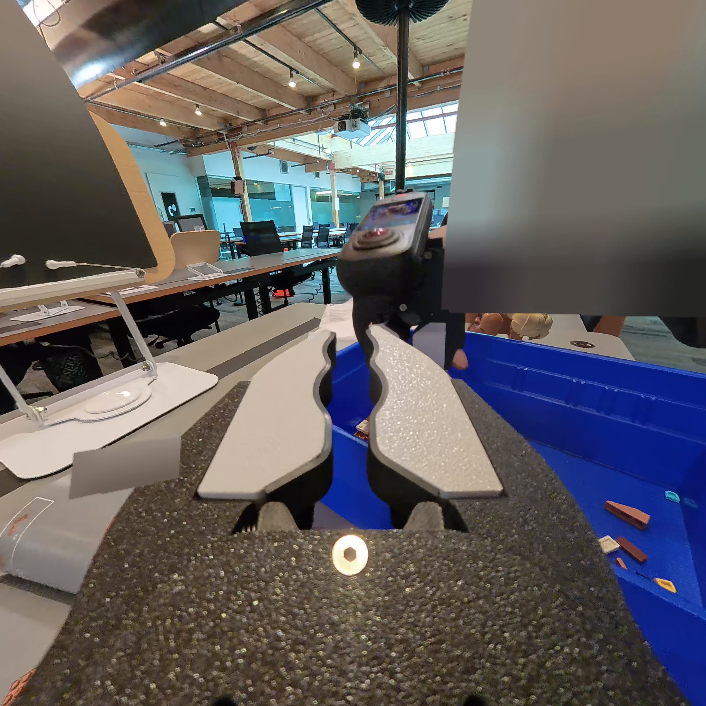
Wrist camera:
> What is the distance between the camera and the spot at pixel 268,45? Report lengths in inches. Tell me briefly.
I'd estimate 150 inches.
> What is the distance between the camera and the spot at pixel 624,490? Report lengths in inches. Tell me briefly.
I'd estimate 10 inches.
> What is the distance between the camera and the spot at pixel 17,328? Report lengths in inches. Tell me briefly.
I'd estimate 47 inches.
